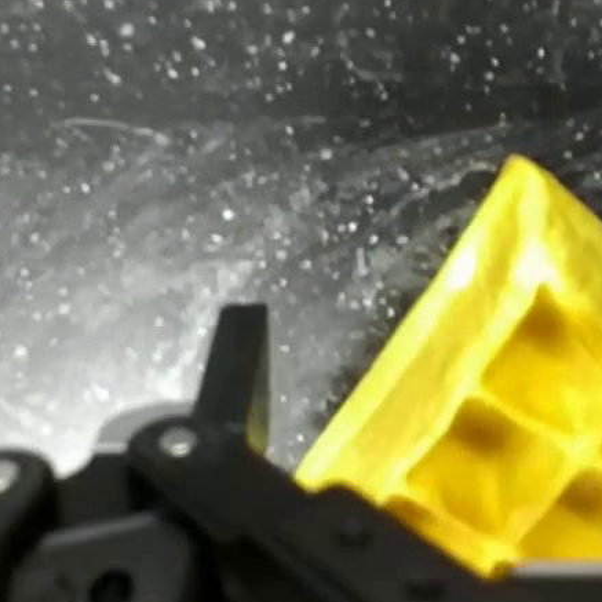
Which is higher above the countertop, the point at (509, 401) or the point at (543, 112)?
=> The point at (509, 401).
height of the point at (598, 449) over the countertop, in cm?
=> 3.6 cm.
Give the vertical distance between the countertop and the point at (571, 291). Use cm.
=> 3.4 cm.
